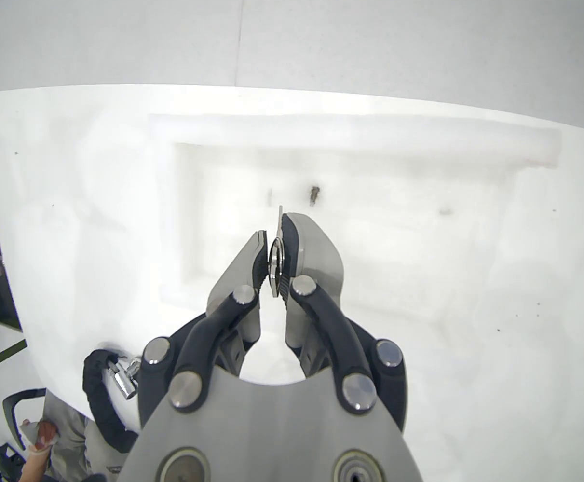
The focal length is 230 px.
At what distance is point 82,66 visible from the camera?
818 millimetres

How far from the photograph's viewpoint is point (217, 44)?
0.694 metres

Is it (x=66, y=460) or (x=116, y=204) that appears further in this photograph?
(x=66, y=460)

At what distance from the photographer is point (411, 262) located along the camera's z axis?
0.178m

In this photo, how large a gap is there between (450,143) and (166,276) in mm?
294

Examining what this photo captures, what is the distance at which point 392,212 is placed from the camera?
0.546 ft

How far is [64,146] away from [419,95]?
0.797 metres

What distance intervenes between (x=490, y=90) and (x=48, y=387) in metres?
1.310

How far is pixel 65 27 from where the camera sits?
0.793 meters

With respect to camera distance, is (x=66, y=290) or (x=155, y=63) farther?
(x=155, y=63)

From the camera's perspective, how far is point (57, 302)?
1.083 feet

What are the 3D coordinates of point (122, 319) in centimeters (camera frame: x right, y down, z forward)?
(-23.2, 10.8, 29.8)

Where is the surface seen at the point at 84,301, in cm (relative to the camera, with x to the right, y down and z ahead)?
(-30.3, 9.0, 31.0)

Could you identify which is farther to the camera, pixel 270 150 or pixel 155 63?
pixel 155 63

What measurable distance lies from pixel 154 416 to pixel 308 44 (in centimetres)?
87.6

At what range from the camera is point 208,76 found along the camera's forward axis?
726mm

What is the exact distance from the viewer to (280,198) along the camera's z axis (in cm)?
18.4

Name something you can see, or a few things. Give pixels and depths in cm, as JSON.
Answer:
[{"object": "key", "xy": [275, 256], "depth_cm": 10.7}]
